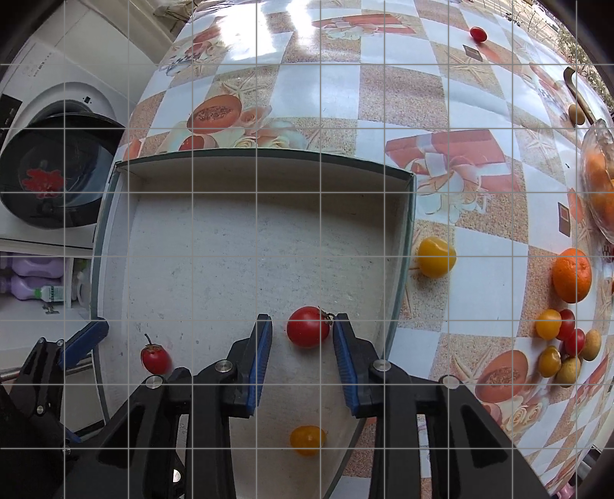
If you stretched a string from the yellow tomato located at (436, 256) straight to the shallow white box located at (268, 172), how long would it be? 4.0 inches.
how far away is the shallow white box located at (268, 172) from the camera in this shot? 5.0 inches.
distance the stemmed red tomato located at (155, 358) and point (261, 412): 3.2 inches.
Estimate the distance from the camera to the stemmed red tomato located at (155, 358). 5.2 inches.
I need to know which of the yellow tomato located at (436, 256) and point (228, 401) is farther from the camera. The yellow tomato located at (436, 256).
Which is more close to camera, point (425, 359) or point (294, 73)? Point (425, 359).
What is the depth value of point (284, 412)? 5.1 inches.
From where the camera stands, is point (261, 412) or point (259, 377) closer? Point (259, 377).
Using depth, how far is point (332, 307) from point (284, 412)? 3.0 inches.
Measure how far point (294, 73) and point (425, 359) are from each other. 8.7 inches.
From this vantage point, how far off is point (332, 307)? 5.0 inches.
